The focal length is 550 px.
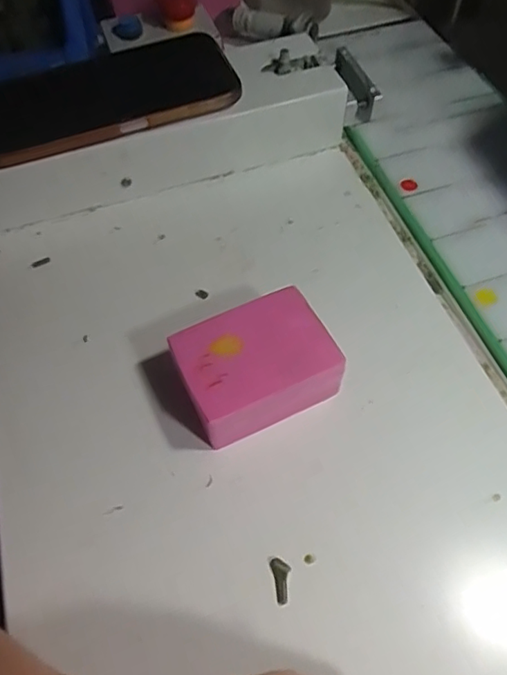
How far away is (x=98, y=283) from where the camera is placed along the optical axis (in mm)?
330

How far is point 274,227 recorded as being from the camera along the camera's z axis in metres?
0.354

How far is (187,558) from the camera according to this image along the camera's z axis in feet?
0.813

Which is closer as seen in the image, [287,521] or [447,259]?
[287,521]

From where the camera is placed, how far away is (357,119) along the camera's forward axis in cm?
37.9

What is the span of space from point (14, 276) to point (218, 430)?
175 mm

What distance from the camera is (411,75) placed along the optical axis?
42.1 cm

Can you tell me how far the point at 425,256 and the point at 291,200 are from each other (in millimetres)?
92

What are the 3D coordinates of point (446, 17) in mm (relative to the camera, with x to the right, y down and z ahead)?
(155, -257, 447)

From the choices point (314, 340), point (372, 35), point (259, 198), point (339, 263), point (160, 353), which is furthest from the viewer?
point (372, 35)

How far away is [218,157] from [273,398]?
185 millimetres

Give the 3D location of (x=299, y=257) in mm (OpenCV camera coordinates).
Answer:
(28, -49, 339)

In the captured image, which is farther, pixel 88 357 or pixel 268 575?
pixel 88 357

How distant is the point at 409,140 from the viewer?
381 millimetres

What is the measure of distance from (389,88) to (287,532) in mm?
327

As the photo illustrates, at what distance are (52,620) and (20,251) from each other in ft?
0.722

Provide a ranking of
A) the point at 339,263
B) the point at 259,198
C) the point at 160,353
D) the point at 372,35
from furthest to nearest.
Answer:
the point at 372,35 → the point at 259,198 → the point at 339,263 → the point at 160,353

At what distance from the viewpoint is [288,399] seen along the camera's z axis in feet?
0.873

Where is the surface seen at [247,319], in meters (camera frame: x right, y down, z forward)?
(-0.003, -0.009, 0.275)

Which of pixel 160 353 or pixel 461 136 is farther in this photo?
pixel 461 136

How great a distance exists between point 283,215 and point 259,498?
0.598ft

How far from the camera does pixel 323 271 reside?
33.3cm

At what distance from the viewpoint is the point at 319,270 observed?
1.092 ft
